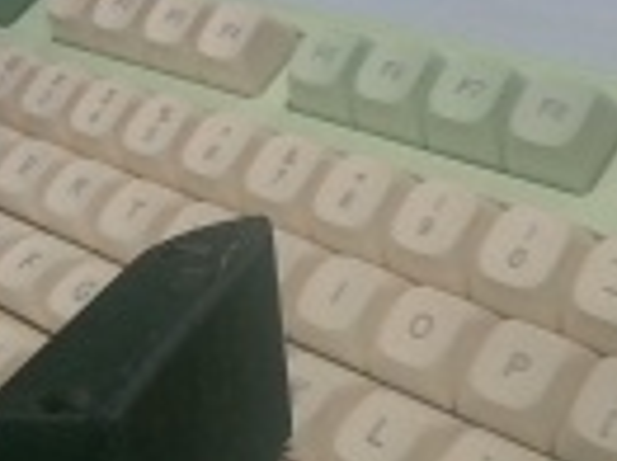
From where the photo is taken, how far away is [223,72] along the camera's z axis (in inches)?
9.24

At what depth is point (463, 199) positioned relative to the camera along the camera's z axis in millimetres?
176

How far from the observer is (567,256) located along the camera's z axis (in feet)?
0.526

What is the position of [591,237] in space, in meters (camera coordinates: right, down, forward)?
(0.046, 0.001, 0.162)

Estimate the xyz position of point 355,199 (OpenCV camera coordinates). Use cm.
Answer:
(0.9, -0.5, 18.9)

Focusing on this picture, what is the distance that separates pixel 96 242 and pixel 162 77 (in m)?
0.048

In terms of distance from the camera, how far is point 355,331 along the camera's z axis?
0.174 m

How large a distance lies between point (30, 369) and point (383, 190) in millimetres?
112

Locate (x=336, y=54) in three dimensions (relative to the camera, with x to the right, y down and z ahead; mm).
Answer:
(7, -36, 214)

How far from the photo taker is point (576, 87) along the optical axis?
17.7cm

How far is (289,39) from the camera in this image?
0.770 feet

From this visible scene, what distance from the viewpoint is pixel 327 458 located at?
16.4 centimetres

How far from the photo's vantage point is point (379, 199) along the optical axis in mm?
186

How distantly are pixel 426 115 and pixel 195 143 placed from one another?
5.0cm

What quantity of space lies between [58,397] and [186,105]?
0.157 meters

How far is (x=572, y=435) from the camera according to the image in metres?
0.144
